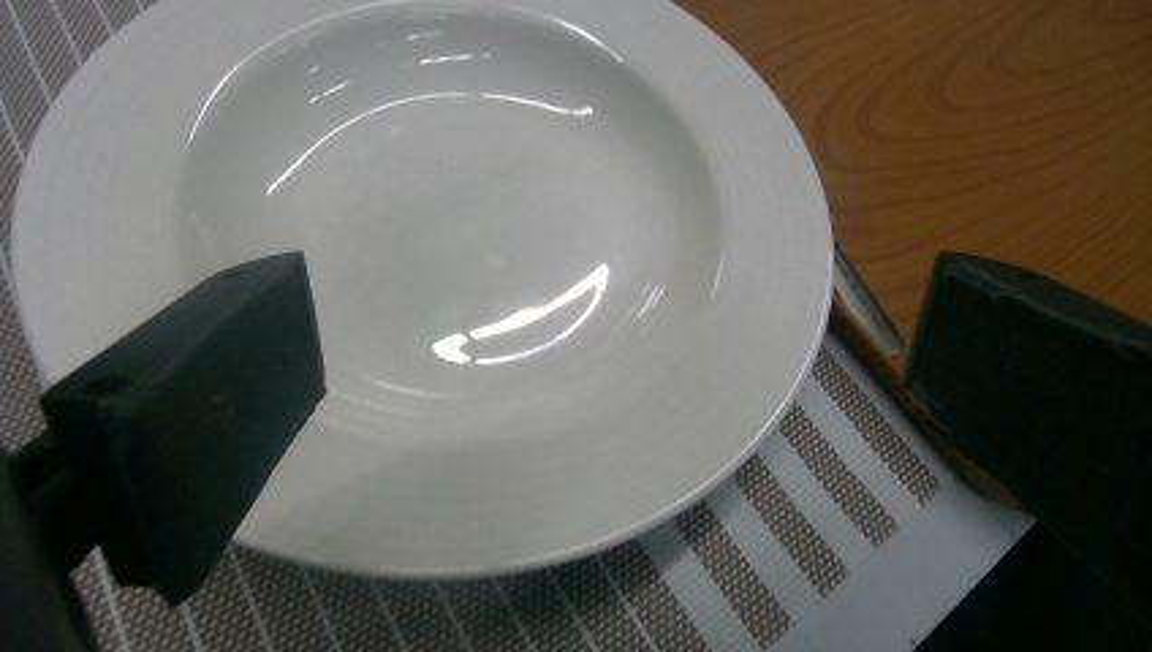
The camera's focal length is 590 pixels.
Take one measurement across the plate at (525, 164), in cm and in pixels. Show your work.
Real size ~ 20.4 cm
Edge pixels: (17, 289), (827, 289)
Size in pixels = 827 - 17 = 810 px
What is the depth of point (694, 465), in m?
0.140
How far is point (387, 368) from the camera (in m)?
0.165
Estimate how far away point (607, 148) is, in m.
0.209
